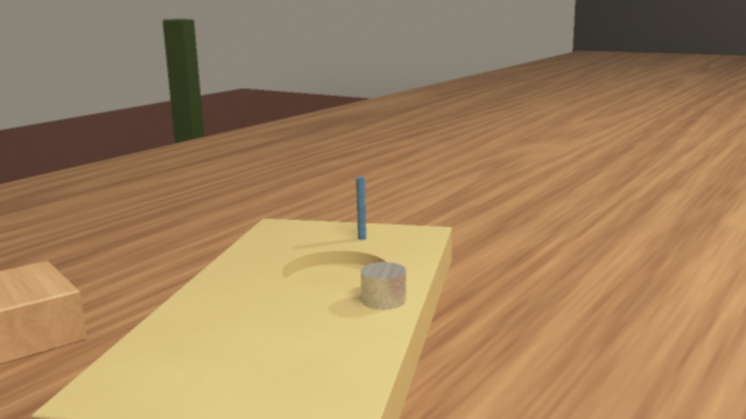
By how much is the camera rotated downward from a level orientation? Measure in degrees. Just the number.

17

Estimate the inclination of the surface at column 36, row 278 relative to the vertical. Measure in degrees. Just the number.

90

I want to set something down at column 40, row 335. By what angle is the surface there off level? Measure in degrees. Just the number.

90

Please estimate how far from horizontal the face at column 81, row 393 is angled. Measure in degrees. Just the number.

0

